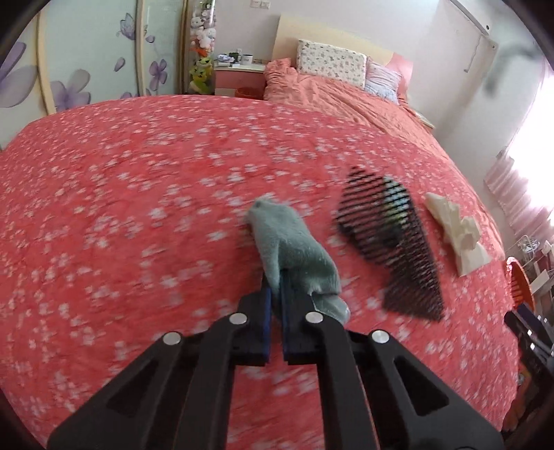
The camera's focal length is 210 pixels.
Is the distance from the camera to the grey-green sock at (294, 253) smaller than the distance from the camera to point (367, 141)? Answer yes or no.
Yes.
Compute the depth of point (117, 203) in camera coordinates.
Point (117, 203) sits about 0.145 metres away.
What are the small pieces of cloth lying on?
A bed with a red flowered cover
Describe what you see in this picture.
A dark gripper reaches in from the bottom of the picture over a bed with a patterned cover. Several small pieces of cloth lie on the bed, including a grey-green one near the gripper, a dark one and a cream one. Pillows are at the far end, and there is a bedside table and a wardrobe with purple flower designs in the background.
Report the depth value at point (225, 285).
That's 0.128 metres.
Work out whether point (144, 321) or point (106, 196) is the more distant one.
Point (106, 196).
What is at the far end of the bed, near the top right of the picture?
Pillows
